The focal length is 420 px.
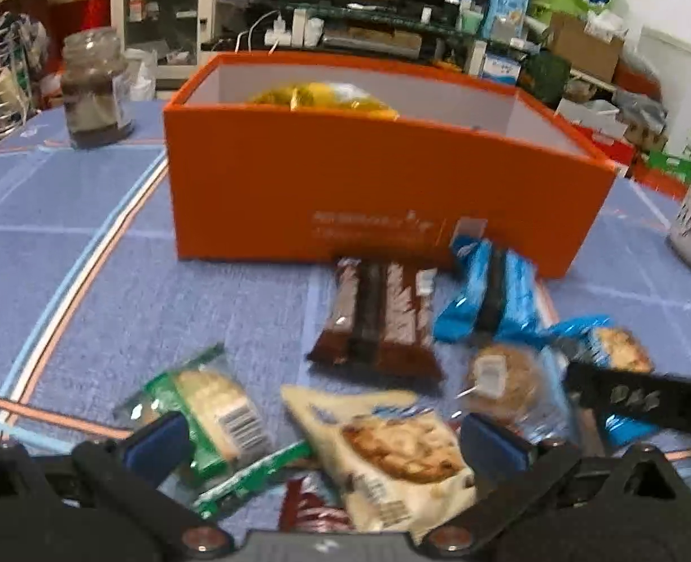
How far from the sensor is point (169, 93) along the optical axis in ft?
4.772

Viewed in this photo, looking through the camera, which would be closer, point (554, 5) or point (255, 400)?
point (255, 400)

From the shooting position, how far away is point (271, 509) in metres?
0.152

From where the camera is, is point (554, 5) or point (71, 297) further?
point (554, 5)

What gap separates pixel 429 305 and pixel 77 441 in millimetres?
195

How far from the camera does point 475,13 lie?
129.5 centimetres

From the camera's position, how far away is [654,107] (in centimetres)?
127.8

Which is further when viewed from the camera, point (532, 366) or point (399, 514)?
point (532, 366)

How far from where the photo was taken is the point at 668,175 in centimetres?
128.7

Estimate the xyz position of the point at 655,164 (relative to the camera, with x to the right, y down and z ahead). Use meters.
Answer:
(1.235, -0.491, 1.296)

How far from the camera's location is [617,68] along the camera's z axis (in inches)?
52.13

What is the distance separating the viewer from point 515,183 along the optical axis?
238 millimetres

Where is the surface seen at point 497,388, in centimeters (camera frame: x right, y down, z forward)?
(6.8, 4.7, 17.4)

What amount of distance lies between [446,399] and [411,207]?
11.2cm

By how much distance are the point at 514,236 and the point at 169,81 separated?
5.419 feet

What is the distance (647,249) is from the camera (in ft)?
1.256

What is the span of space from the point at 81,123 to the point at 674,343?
23.72 inches

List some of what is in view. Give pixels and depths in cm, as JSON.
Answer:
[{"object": "white cookie packet", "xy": [393, 456], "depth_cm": 13.4}, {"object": "yellow packet", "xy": [322, 97], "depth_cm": 23.4}]
